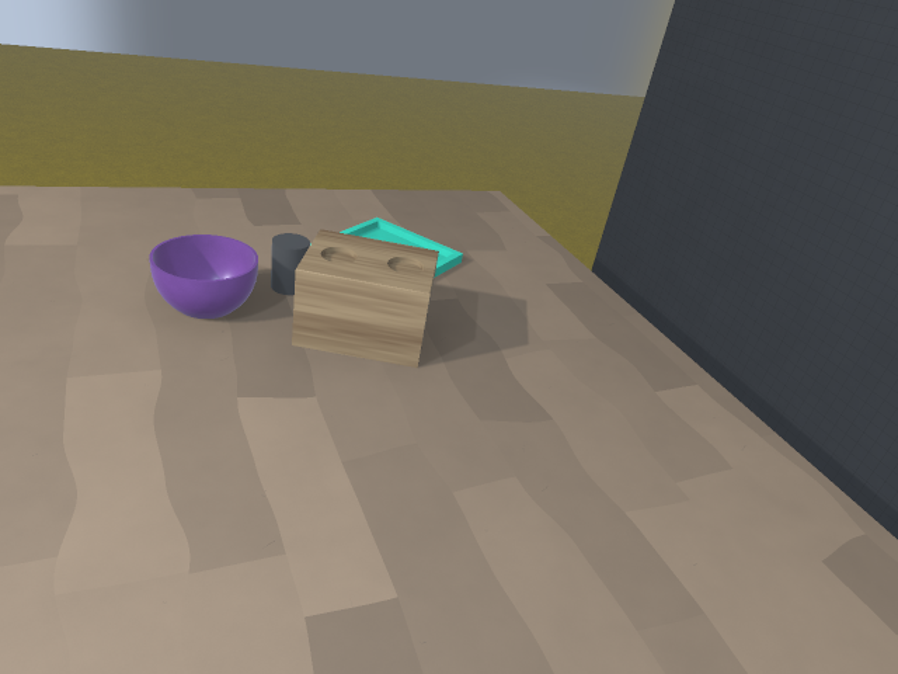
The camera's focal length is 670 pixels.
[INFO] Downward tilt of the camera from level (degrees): 32
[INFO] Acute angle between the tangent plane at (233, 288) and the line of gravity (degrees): 5
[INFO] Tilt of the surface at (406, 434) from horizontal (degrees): 0
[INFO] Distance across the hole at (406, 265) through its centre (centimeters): 3
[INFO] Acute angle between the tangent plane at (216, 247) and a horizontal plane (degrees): 85
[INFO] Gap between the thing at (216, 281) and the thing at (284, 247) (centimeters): 2
